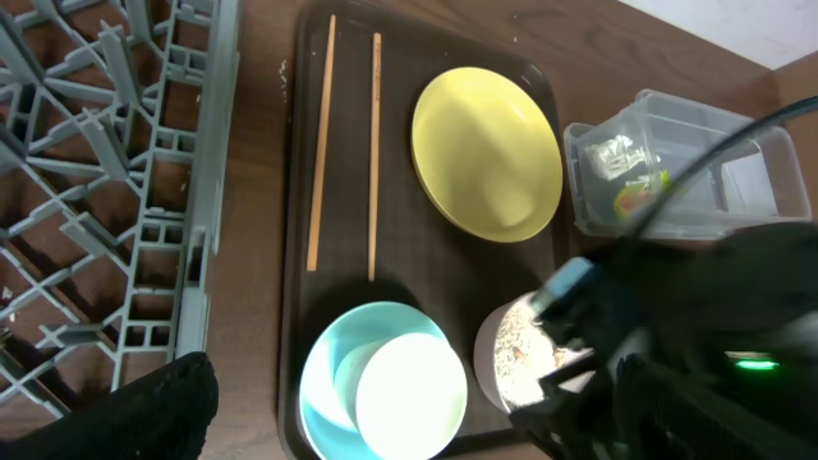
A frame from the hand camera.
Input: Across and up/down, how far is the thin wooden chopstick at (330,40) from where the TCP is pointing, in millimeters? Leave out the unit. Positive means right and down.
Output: [-75, -62]
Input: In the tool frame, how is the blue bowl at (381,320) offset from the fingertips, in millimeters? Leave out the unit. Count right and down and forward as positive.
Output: [-22, 118, 171]
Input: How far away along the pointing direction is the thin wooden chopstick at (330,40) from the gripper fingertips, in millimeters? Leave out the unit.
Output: 346
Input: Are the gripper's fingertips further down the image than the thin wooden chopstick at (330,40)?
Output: yes
